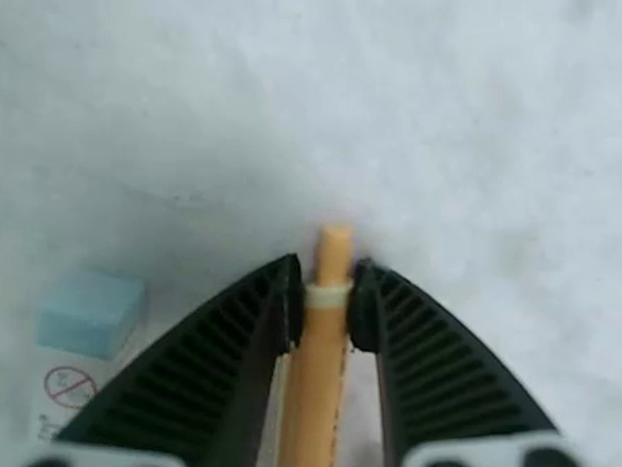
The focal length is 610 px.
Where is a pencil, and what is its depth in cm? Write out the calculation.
Position in the image: (326, 324)
Endpoints: (290, 367), (344, 372)
Apparent span = √((344 - 290)² + (372 - 367)²) = 54 px
Actual span ≈ 1.2 cm
Depth = focal length · actual span / apparent span = 610 · 1.2 / 54 = 13.6 cm
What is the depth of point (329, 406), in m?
0.13
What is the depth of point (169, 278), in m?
0.14
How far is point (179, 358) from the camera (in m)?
0.10
